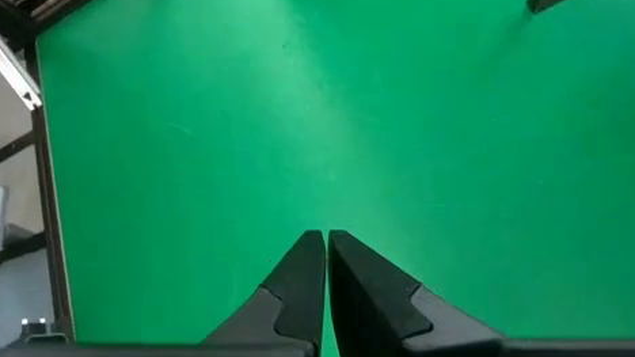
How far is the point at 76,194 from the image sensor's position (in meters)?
0.47

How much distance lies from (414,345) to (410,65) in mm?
361

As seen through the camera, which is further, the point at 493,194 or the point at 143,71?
the point at 143,71

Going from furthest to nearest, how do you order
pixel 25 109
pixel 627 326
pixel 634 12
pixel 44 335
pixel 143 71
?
pixel 25 109 → pixel 143 71 → pixel 44 335 → pixel 634 12 → pixel 627 326

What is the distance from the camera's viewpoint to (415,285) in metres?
0.08

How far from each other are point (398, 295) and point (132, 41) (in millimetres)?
534

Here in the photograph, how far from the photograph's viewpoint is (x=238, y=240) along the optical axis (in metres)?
0.40

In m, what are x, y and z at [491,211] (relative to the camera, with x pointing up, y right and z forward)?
(-0.024, 0.130, 0.337)

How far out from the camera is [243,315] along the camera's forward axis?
0.212 feet

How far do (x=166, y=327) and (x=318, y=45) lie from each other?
301 mm

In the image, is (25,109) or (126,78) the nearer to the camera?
(126,78)

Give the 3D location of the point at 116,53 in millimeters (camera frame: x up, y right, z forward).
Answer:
(152, -245, 517)

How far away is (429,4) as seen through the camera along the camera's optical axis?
0.40 m

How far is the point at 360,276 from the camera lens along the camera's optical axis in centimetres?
7.9

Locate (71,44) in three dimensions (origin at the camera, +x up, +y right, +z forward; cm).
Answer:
(17.5, -32.1, 55.0)

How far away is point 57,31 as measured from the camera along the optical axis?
566mm

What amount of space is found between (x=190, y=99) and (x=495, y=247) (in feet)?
1.06

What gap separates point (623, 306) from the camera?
0.30 m

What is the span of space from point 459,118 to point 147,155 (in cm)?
31.0

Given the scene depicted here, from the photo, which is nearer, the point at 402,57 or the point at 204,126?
the point at 402,57

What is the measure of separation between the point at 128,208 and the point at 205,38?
0.20 meters

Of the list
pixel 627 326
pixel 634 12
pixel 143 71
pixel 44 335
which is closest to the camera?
pixel 627 326

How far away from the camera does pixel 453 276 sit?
13.07 inches
